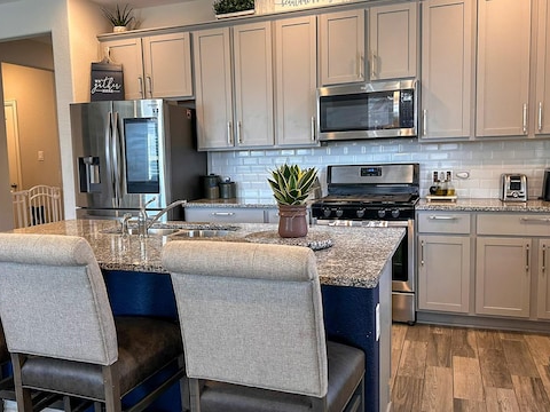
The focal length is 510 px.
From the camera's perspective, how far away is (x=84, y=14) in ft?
14.6

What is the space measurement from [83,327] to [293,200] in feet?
3.17

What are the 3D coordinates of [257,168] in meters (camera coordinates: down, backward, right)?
(-0.35, -4.76, -0.17)

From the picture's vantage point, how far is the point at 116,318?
2053 millimetres

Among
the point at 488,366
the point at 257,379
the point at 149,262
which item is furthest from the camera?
the point at 488,366

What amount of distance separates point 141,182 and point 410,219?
2173mm

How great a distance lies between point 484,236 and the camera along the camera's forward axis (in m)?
3.60

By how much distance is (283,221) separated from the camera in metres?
2.17

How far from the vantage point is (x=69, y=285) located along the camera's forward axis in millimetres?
1529

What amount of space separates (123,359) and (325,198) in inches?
107

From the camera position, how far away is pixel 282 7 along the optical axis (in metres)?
4.20

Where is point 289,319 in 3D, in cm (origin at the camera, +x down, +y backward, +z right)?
(30, -135, 4)

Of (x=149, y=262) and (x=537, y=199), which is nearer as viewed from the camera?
(x=149, y=262)

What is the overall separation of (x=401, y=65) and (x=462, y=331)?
6.54ft

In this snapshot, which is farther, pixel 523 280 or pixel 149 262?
pixel 523 280

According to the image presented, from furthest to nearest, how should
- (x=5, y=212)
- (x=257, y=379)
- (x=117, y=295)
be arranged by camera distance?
(x=5, y=212) > (x=117, y=295) > (x=257, y=379)

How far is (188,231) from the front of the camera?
108 inches

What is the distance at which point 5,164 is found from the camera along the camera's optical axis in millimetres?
5583

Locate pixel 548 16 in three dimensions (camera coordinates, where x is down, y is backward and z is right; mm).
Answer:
(-1285, -3559, 1847)

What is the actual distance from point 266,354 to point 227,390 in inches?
7.9

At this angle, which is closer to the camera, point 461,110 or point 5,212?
point 461,110

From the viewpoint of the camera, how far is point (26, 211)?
6217 millimetres

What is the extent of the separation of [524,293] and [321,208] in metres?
1.49
